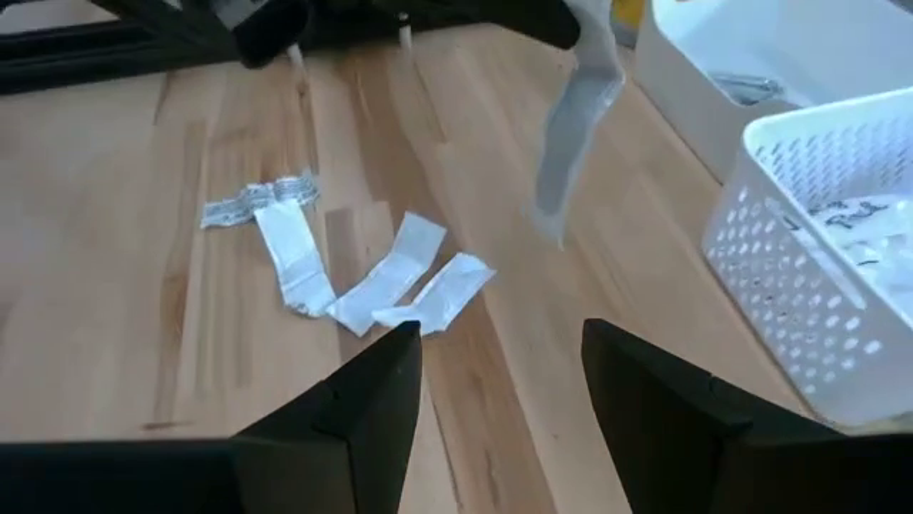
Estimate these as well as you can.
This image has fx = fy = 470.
**Question:** How far must the arm move sideways so the gripper is aligned with the loose sachets at (388, 276)? Answer in millimetres. Roughly is fine. Spell it out.
**Answer:** Fifty-nine millimetres left.

**Question:** Teleop check — nudging the hand 200 millimetres forward, would it still be short of the loose sachets at (388, 276)?
**Answer:** No.

